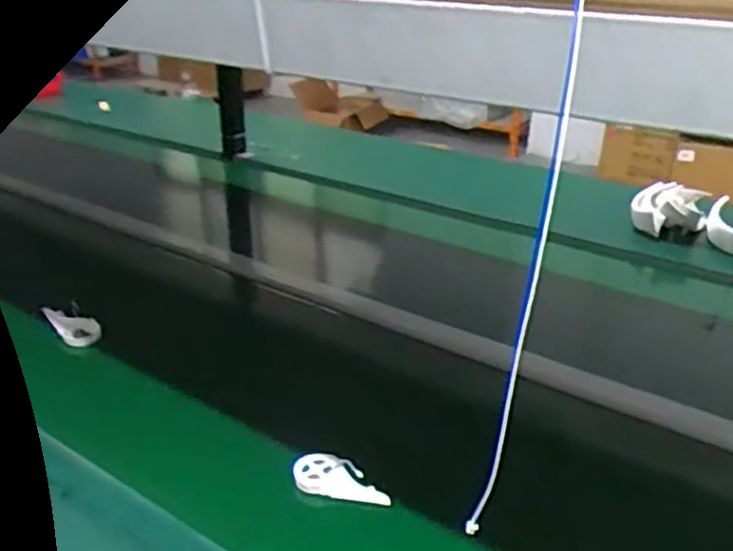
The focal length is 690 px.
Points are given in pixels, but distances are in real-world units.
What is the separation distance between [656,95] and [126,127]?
82.26 inches

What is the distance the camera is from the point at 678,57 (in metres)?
0.252

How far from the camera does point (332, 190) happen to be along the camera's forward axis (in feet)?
5.284

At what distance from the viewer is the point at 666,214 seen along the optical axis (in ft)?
3.914

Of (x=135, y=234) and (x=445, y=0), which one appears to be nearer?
(x=445, y=0)

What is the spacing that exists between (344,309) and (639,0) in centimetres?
78.0

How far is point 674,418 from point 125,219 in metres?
1.001

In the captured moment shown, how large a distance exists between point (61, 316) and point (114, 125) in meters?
1.339

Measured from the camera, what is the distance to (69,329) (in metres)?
0.930

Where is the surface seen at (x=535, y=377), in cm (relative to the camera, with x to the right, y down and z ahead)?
(20.6, 12.5, 84.6)

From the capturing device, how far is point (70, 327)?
93.2 cm

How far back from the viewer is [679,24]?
0.247 metres

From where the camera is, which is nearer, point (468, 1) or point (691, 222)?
point (468, 1)

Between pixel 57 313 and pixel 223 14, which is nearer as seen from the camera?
pixel 223 14

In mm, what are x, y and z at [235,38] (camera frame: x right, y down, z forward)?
(-74, -134, 389)

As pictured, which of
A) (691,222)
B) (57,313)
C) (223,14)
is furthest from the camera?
(691,222)

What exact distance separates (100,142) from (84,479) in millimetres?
1645

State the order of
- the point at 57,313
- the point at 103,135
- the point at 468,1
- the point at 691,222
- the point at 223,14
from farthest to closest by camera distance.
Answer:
the point at 103,135 > the point at 691,222 > the point at 57,313 > the point at 223,14 > the point at 468,1

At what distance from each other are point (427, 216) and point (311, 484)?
823 mm

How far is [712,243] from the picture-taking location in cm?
117.2

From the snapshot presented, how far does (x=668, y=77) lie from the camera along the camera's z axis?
256mm

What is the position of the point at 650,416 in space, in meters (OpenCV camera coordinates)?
(0.319, 0.158, 0.776)

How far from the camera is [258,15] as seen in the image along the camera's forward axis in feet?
1.262
